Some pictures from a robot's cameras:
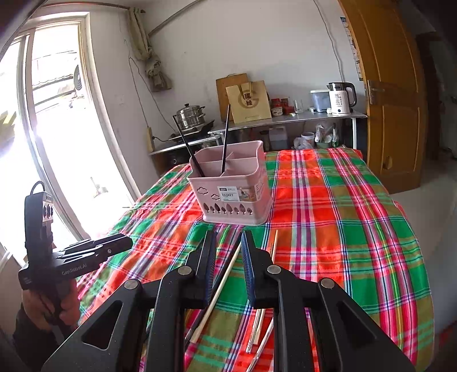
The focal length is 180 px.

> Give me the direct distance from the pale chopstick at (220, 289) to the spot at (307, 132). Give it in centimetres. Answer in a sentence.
My estimate is 159cm.
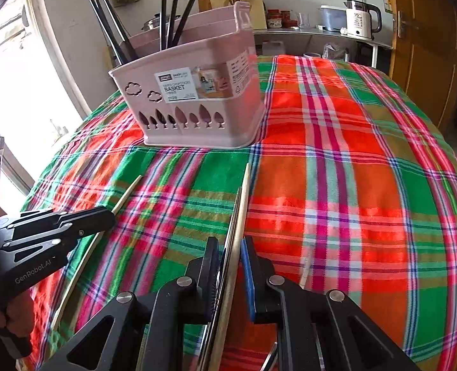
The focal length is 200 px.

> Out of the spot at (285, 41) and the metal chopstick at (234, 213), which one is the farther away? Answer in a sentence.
The spot at (285, 41) is deeper.
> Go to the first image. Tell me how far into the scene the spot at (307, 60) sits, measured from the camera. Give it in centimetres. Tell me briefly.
Approximately 110cm.
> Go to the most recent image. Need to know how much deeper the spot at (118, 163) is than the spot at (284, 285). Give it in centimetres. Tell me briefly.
Roughly 15cm farther from the camera.
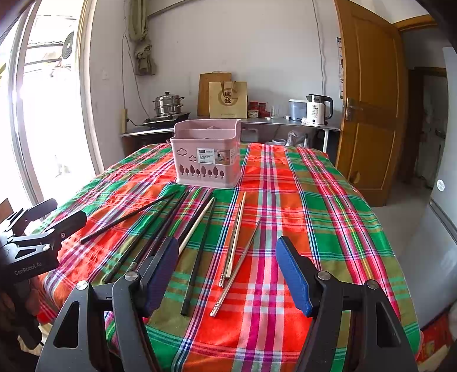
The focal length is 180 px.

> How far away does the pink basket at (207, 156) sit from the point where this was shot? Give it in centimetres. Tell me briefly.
38cm.
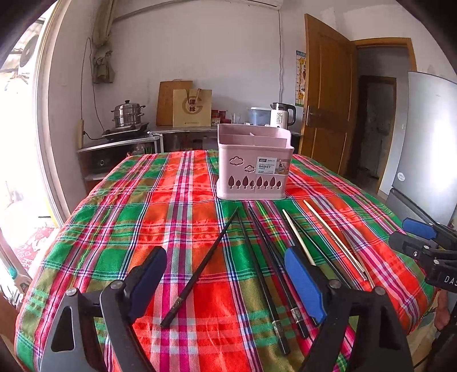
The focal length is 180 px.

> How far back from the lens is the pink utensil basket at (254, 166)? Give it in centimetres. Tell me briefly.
32cm from the camera.
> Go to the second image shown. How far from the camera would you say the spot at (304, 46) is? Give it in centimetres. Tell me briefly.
Estimated at 108cm.
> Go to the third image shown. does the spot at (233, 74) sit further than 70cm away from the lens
yes
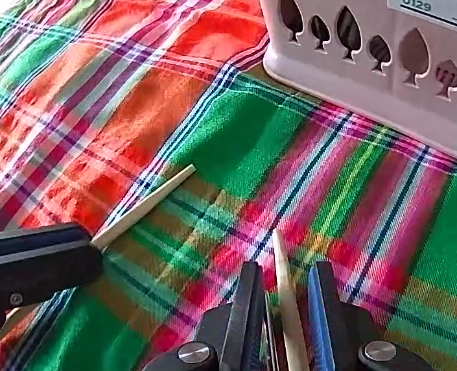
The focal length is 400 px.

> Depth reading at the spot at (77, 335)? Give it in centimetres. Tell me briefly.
Somewhere near 14cm.
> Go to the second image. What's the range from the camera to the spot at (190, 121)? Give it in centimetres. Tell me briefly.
19cm, roughly.
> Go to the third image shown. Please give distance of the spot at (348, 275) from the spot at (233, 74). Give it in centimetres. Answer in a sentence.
I'd say 176cm.
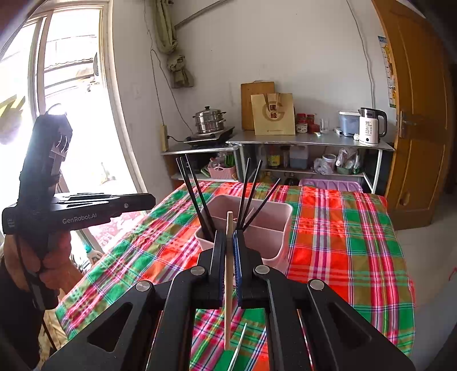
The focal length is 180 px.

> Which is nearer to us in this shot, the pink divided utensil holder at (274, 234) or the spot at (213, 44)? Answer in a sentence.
It's the pink divided utensil holder at (274, 234).
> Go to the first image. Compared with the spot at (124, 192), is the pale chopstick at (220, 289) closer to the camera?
yes
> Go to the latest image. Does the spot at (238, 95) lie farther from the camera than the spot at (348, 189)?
yes
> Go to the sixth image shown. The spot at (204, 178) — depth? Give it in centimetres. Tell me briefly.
Somewhere near 147cm.
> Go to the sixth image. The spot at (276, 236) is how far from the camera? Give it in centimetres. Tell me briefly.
25cm.
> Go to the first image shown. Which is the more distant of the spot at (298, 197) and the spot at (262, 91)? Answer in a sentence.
My answer is the spot at (262, 91).
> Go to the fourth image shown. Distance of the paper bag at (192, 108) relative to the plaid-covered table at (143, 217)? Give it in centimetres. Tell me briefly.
About 123cm apart.
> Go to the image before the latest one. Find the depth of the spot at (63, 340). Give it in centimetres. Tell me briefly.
Estimated at 14cm.
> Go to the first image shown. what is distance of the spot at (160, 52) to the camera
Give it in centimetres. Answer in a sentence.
That's 135cm.
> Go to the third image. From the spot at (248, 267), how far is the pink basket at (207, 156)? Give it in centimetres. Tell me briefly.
24cm or so.
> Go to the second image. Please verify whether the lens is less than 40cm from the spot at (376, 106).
yes
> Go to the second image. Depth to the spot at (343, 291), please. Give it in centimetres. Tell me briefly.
Estimated at 9cm.
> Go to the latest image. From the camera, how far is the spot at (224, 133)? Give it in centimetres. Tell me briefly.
Somewhere near 138cm.
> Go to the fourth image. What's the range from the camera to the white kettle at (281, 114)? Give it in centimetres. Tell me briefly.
120cm from the camera.
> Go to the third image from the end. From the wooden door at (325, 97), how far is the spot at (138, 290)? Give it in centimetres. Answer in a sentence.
It comes to 175cm.
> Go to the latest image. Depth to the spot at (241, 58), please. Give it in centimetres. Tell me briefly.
Approximately 125cm.
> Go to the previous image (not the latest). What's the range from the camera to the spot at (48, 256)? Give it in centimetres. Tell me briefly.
Somewhere near 13cm.
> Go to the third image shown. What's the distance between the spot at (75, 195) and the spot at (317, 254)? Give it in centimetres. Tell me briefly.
Just about 59cm.
